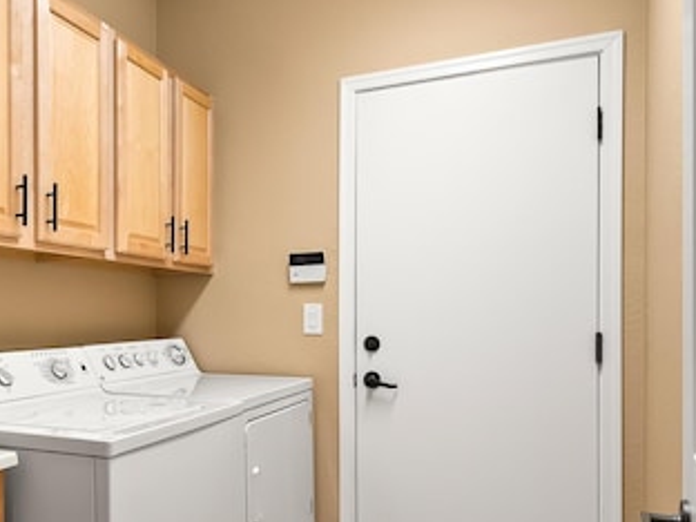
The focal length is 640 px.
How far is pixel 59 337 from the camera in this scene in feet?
7.39

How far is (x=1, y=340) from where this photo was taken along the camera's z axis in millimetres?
1976

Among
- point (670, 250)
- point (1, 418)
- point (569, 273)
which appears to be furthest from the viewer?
point (569, 273)

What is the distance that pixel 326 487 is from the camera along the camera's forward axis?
2639mm

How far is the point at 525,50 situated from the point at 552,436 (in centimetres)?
140

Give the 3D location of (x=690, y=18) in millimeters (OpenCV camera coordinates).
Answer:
(448, -324, 1027)

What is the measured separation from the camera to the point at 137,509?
1357mm

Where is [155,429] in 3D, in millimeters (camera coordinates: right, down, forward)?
(-457, 399, 1435)

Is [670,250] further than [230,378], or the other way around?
[230,378]

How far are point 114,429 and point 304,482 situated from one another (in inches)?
50.1

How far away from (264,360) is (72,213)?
115 centimetres

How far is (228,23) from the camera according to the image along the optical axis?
9.61 feet

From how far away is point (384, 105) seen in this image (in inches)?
107

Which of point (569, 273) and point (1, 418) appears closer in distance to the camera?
point (1, 418)

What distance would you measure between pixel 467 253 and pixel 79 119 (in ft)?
4.87

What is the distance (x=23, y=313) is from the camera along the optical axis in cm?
208

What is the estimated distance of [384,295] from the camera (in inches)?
104

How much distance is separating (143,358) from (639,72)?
2056mm

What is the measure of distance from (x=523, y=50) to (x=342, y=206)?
0.84 meters

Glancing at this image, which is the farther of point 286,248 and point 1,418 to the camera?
point 286,248

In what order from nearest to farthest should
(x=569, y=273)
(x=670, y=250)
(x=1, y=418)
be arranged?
1. (x=1, y=418)
2. (x=670, y=250)
3. (x=569, y=273)

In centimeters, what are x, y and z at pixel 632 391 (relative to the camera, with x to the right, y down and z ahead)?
(94, 46, 243)

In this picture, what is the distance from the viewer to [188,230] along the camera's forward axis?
2.61 metres
